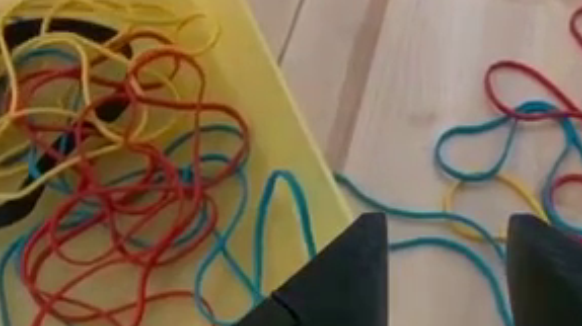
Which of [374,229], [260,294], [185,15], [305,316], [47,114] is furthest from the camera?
[185,15]

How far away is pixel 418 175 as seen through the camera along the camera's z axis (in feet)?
0.974

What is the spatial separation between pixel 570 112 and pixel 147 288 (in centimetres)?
21.0

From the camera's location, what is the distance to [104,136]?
0.286 m

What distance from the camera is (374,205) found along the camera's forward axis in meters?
0.289

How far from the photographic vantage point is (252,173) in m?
0.294

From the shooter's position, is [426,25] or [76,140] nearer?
[76,140]

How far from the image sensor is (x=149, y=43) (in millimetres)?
318

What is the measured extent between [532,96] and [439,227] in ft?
0.297

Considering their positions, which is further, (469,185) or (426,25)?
(426,25)

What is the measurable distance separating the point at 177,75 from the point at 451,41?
0.139 m

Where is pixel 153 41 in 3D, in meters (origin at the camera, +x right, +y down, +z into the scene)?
(-0.064, -0.057, 0.319)

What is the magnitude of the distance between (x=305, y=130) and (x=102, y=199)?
9.5 centimetres

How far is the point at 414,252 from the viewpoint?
279 millimetres

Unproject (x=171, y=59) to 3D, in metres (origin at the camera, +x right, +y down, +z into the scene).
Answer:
(-0.055, -0.049, 0.317)

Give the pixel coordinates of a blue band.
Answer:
[434,241]

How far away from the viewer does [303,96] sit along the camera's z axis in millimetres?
320

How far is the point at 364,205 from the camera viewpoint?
29.0 centimetres
